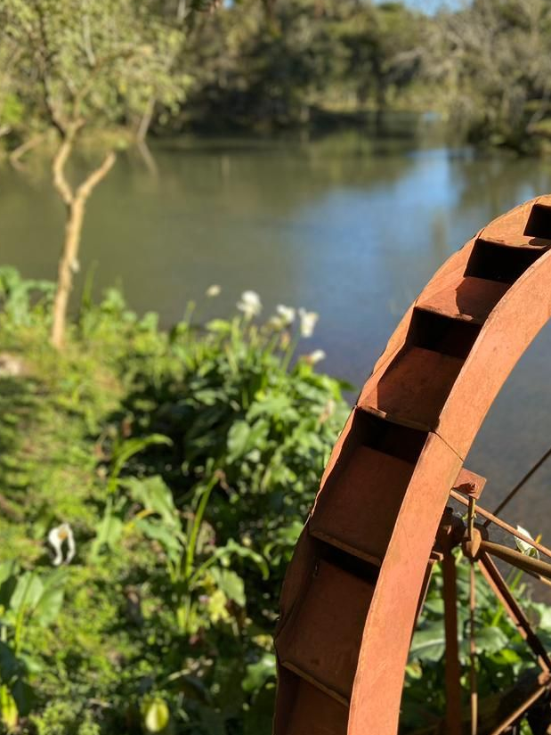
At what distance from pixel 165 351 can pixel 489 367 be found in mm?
6363

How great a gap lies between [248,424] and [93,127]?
31.5 ft

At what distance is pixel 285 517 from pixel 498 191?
53.3 ft

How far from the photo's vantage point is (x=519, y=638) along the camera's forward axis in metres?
3.80

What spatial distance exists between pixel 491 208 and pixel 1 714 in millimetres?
15667

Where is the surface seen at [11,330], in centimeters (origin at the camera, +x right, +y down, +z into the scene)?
(-274, -39, 845)

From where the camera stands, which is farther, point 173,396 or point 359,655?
point 173,396

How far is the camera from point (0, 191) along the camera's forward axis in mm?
19494

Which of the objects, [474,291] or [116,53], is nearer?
[474,291]

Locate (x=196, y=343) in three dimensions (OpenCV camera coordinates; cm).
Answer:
(-78, -24, 802)

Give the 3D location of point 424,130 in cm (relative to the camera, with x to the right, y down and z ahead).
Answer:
(740, -1180, 3947)

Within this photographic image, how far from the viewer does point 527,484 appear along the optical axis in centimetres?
662

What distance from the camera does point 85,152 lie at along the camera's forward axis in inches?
1116

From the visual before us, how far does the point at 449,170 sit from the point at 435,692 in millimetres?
22090

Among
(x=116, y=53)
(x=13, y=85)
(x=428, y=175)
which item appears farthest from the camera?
(x=428, y=175)

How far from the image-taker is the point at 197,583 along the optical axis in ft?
14.6

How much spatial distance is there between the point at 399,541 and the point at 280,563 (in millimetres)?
2747

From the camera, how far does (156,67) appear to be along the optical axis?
8.06 meters

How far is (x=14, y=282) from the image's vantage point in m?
8.86

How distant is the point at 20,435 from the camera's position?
6160mm

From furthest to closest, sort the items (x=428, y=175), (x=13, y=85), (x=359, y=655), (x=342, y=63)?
(x=342, y=63) → (x=428, y=175) → (x=13, y=85) → (x=359, y=655)

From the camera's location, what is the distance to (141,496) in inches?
185

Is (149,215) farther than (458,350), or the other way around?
(149,215)
